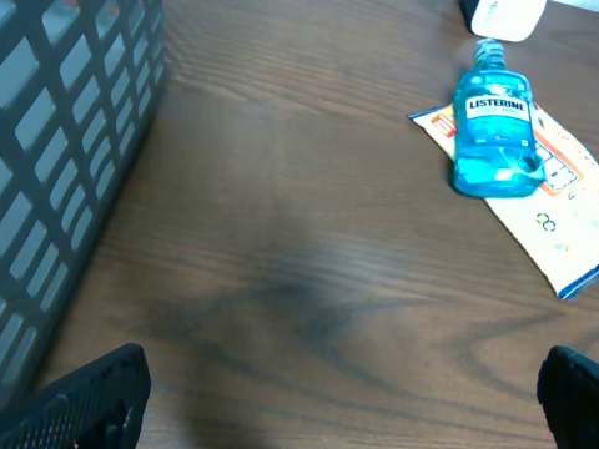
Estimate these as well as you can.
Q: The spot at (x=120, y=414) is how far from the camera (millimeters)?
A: 88 mm
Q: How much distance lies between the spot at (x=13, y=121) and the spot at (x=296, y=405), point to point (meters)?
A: 0.208 m
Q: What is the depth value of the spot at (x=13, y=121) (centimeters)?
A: 15.9 cm
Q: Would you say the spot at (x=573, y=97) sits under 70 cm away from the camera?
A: yes
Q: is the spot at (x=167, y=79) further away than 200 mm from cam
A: yes
